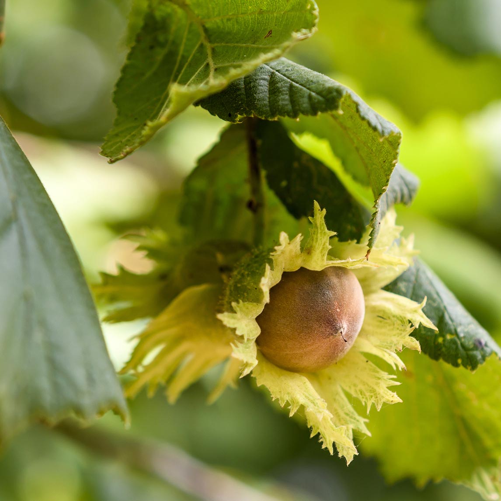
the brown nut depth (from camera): 0.14 metres
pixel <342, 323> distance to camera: 0.14 metres
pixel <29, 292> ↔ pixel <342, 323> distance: 0.05 metres
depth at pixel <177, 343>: 0.16 metres
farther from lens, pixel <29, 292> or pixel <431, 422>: pixel <431, 422>
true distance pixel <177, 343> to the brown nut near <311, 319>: 0.03 metres
